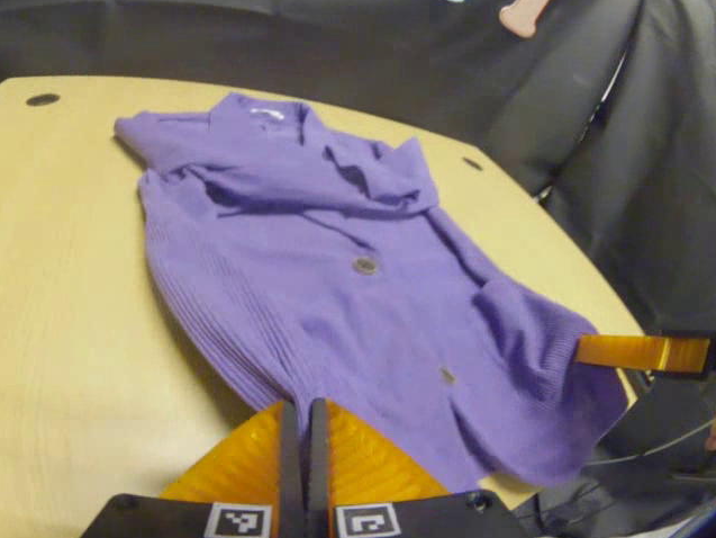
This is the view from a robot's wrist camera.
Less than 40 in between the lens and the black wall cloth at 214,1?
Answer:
yes
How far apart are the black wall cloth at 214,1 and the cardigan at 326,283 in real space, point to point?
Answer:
26.0 in
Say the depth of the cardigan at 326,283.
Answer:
12.7 in
